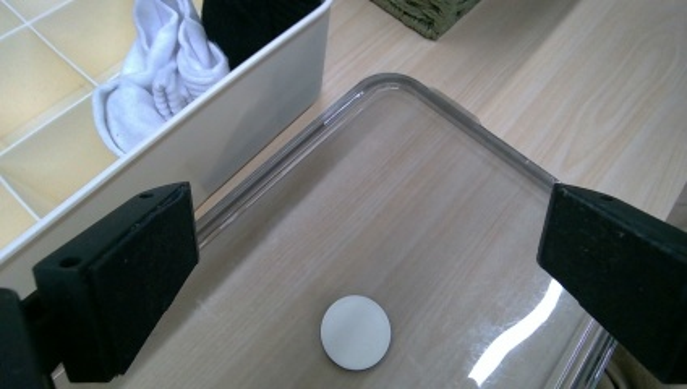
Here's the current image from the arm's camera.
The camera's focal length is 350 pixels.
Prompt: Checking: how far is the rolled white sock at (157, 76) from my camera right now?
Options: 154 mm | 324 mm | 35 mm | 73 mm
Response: 154 mm

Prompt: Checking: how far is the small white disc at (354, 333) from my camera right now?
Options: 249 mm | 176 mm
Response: 176 mm

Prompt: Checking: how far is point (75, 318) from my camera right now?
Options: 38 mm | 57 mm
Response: 57 mm

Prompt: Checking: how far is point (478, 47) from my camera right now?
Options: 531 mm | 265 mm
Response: 265 mm

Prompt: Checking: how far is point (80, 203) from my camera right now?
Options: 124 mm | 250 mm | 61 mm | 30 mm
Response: 124 mm

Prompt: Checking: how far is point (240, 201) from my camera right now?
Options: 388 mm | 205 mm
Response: 205 mm

